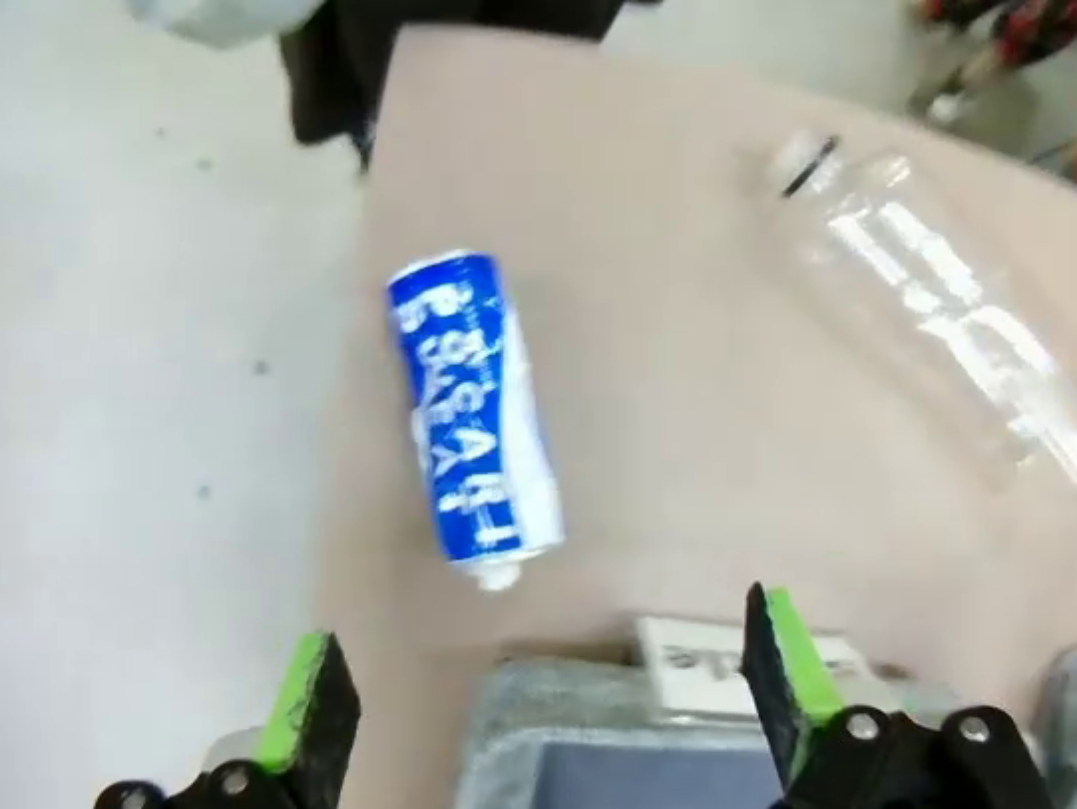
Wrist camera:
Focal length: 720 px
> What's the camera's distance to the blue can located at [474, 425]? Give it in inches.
around 11.5 inches
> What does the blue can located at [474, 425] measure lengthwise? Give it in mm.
around 138 millimetres
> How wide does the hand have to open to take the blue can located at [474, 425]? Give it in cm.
around 5.3 centimetres
